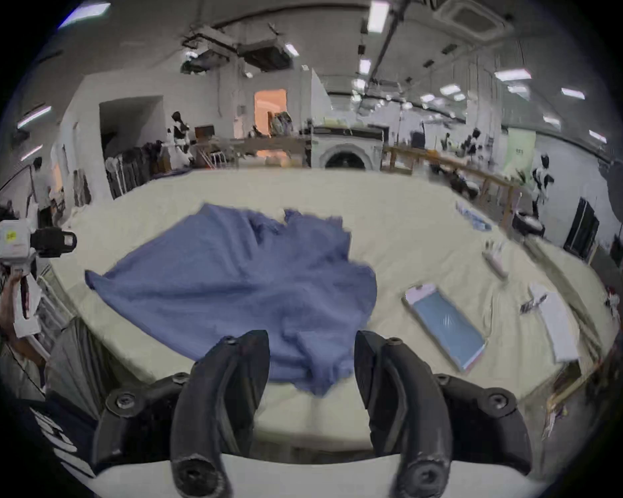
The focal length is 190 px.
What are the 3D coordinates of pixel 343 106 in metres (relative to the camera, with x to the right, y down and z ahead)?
(1.310, -5.887, 6.300)

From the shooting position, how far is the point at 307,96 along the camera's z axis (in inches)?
190.49

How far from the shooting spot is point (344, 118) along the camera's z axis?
6571mm

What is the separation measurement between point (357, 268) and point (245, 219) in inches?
12.43

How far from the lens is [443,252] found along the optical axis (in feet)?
1.220

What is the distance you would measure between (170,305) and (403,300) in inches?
14.70

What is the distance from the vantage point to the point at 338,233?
0.408 meters

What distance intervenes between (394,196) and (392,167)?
104.4cm

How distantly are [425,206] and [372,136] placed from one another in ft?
3.377

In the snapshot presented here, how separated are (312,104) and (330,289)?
689.2 centimetres

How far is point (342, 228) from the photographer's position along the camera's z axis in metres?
0.436

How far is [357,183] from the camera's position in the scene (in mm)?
807

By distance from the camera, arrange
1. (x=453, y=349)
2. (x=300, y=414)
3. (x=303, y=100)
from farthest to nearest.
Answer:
(x=303, y=100), (x=453, y=349), (x=300, y=414)

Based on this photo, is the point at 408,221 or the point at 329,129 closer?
the point at 408,221

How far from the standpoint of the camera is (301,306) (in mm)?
251

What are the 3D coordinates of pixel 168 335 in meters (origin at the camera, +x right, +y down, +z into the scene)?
(-0.199, 0.121, 0.196)

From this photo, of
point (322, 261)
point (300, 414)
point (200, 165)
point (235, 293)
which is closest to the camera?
point (300, 414)

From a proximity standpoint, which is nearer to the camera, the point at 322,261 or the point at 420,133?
the point at 322,261

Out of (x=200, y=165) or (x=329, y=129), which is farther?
(x=200, y=165)

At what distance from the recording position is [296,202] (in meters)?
0.580

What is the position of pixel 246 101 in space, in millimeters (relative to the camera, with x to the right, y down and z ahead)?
(-2248, -5116, 4993)

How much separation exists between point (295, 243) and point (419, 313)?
26.6cm

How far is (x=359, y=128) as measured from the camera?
1.318 metres
